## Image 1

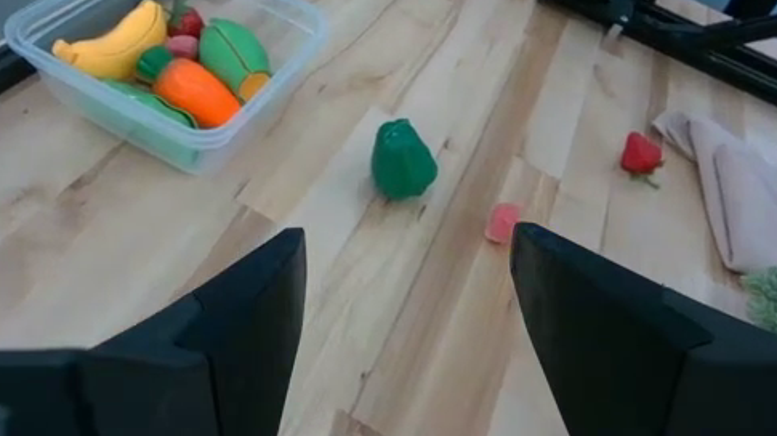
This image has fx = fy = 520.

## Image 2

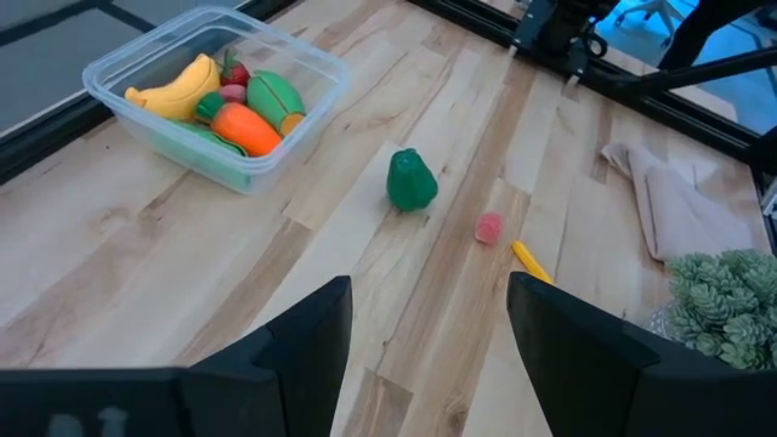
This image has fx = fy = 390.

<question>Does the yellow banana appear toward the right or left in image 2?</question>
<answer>left</answer>
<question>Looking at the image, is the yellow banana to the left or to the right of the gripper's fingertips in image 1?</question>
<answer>left</answer>
